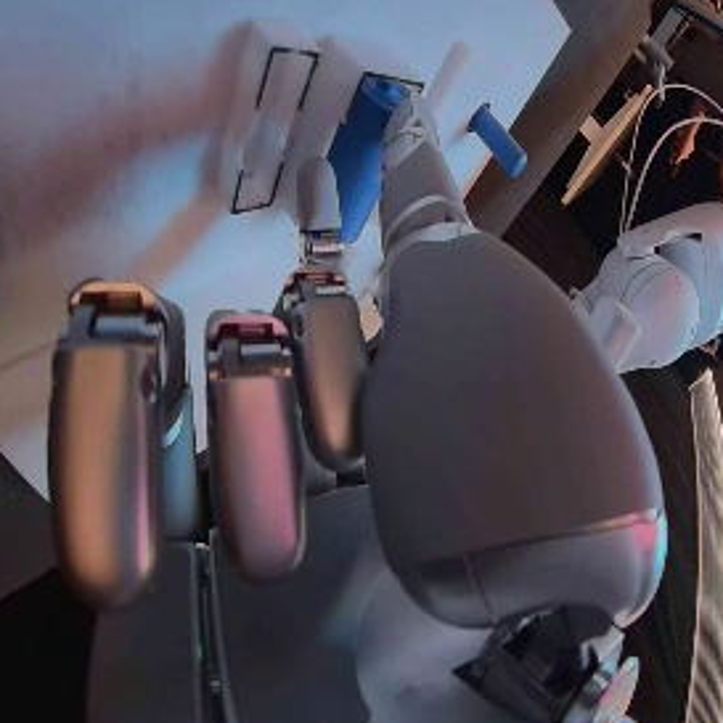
Input: In terms of depth, which comes first from the camera: the spot at pixel (382,99) or the spot at pixel (91,186)?
Output: The spot at pixel (91,186).
Input: In terms of depth, which comes first from the camera: the spot at pixel (186,160) or the spot at pixel (578,56)?
Output: The spot at pixel (186,160).
Input: In terms of depth, which comes first from the camera: the spot at pixel (268,94) or the spot at pixel (398,54)?
Output: The spot at pixel (268,94).
Input: how far between the spot at pixel (398,54) and the spot at pixel (91,186)
Measure in cm.
Output: Just about 12.5 cm.
Input: Camera-to-spot at pixel (295,33) range in cm?
Output: I'd estimate 8.9 cm.
Input: What is the direct line distance between the spot at pixel (268,94) and the spot at pixel (578,56) in cm?
Output: My estimate is 35.8 cm.
Input: What distance is there between the spot at pixel (186,160) and the spot at pixel (382,99) in cm?
Output: 6.9 cm
